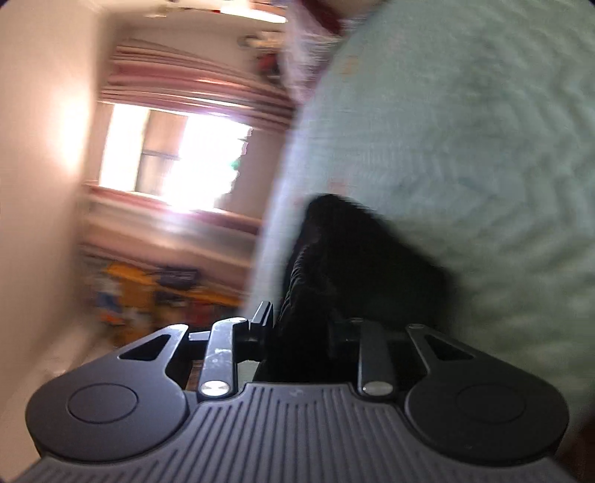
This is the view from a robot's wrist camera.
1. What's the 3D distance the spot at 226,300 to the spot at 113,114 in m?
2.33m.
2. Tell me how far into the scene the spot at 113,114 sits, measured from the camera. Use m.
2.27m.
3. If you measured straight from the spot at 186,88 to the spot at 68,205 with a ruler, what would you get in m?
1.68m.
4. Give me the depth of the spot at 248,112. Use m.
2.31m.
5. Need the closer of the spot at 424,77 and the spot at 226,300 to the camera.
The spot at 424,77.
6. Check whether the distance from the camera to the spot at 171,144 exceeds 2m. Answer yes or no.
Yes.
